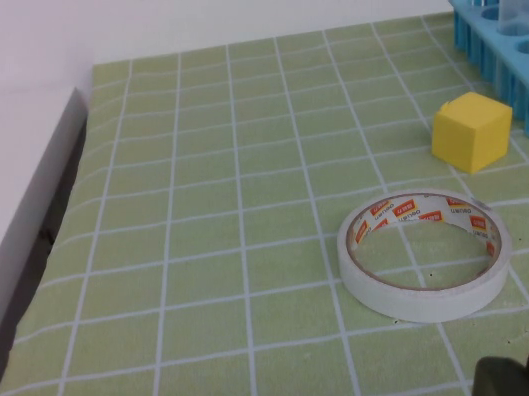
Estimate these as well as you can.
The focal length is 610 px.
Input: Before the grasp: does the yellow cube fit within a 0.07 m grip aperture?
1) Yes
2) No
Output: 1) Yes
